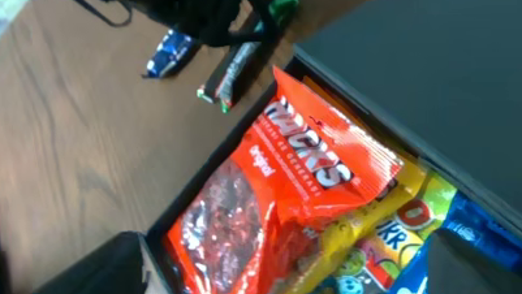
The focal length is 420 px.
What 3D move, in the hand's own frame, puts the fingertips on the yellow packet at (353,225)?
46 mm right, 106 mm down and 139 mm forward
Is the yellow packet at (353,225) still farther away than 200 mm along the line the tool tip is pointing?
no
